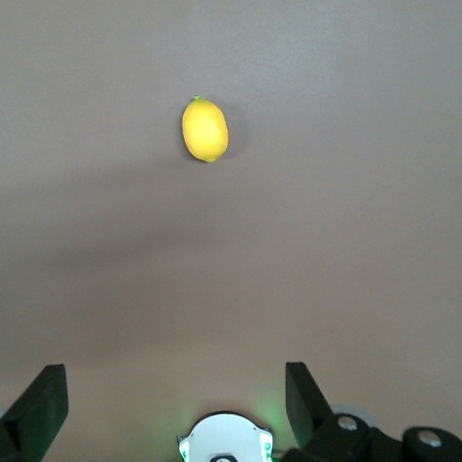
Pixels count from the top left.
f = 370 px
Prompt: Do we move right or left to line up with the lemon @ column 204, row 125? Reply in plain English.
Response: I'd say right.

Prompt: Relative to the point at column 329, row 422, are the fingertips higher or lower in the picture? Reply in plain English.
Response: The fingertips are higher in the picture.

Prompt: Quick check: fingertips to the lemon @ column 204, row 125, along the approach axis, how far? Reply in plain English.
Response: About 35.4 cm along the axis.

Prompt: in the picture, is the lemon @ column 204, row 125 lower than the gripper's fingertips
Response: No.

